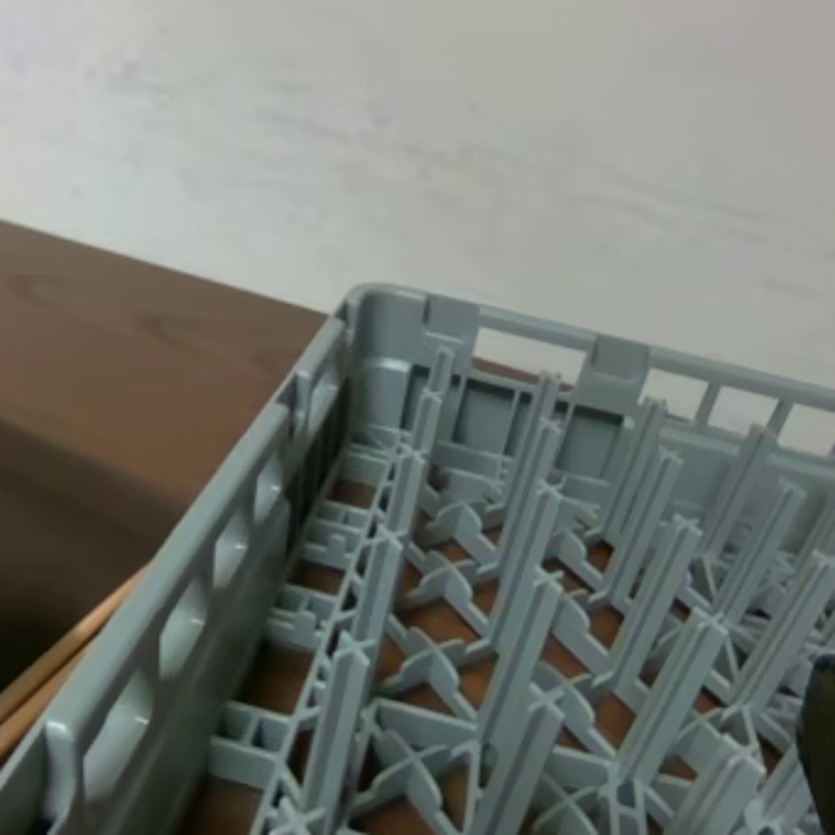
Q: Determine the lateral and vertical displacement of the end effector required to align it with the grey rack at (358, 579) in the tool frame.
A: left: 1.8cm; down: 13.2cm
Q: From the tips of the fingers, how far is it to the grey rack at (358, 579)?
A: 25.9cm
